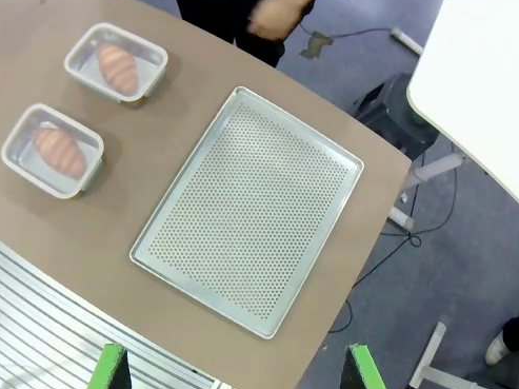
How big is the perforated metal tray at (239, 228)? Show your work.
Real size: about 40.5 cm
Opposite edges: (198, 299), (304, 125)
Size in the image = sqrt((304 - 198)^2 + (299 - 125)^2) = 204 px
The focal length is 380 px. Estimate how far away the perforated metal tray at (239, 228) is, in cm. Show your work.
Distance = focal length * real size / size in the image = 380 * 40.5 / 204 = 75.4 cm
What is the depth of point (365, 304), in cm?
166.6
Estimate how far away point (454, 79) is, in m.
0.807
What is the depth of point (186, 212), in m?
0.705
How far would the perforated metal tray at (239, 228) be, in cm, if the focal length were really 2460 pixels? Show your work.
Distance = focal length * real size / size in the image = 2460 * 40.5 / 204 = 488.4 cm
